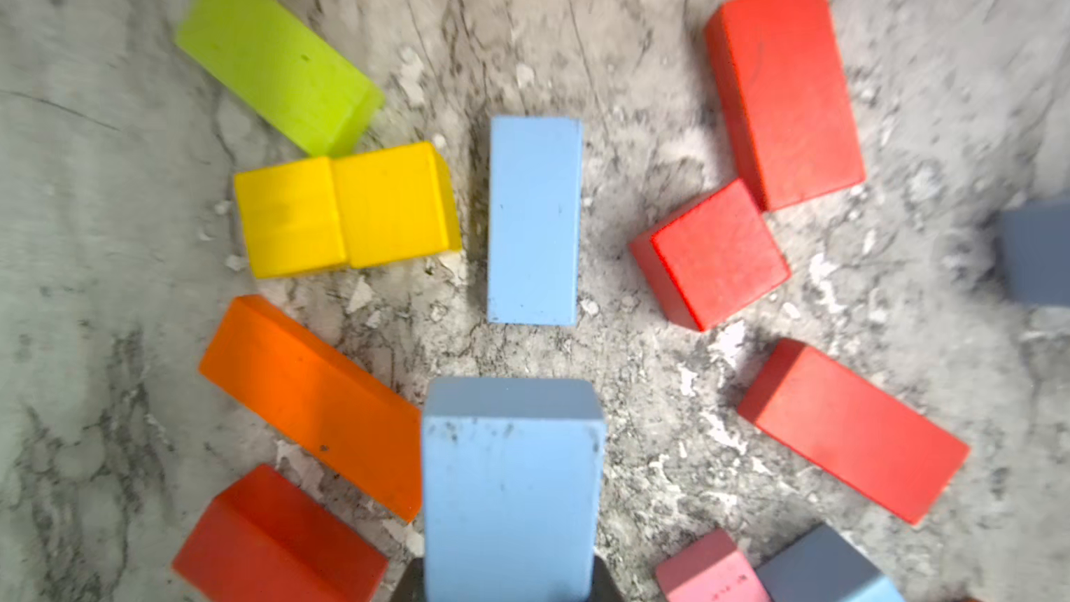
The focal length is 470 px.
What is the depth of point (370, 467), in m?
0.154
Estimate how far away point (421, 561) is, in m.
0.089
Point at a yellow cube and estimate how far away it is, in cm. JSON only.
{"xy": [393, 187], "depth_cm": 13.0}
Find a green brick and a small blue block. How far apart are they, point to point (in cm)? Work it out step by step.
Green brick: at (244, 38), depth ≈ 14.2 cm
Small blue block: at (514, 435), depth ≈ 6.5 cm
Difference in the image plane ≈ 12.2 cm
Depth difference = 14.2 − 6.5 = 7.7 cm
Straight-line distance = √(difference in the image plane² + depth difference²) = √(12.2² + 7.7²) = 14.4 cm
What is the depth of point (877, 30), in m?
0.145
